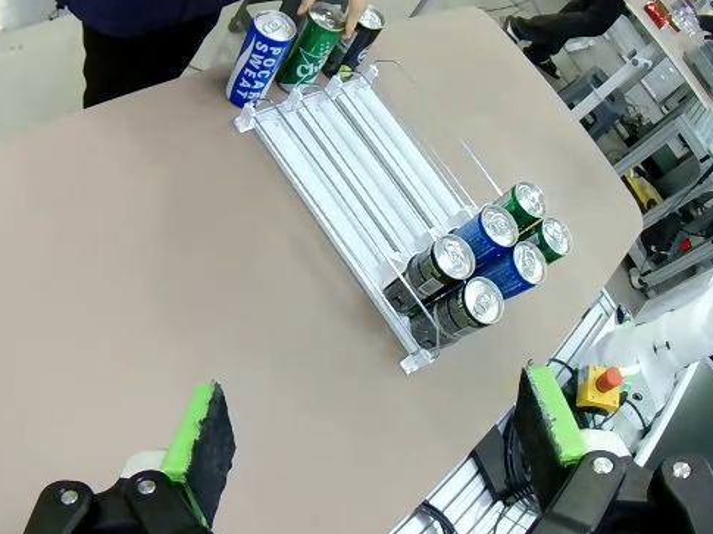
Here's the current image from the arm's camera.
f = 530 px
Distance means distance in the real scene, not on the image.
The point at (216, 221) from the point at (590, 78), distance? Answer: 224.6 centimeters
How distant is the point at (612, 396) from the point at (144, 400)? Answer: 76.9 centimeters
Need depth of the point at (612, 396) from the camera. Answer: 86.0 centimeters
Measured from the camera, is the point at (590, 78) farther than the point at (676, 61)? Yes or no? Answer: yes
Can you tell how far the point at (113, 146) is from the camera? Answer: 55.9 centimeters
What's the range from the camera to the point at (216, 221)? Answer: 58.6 centimeters
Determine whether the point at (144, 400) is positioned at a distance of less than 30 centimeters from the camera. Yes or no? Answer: no
